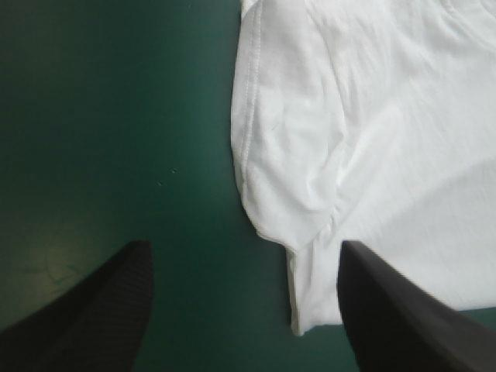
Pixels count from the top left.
Please tell me how far I should go up or down in the gripper's frame to center on the T-shirt at (364, 115). Answer: 4 millimeters up
Forward gap along the tool axis between gripper tips and the T-shirt at (364, 115)? Answer: Approximately 189 millimeters
How far must I translate sideways so my jaws align with the T-shirt at (364, 115)? Answer: 92 millimeters right
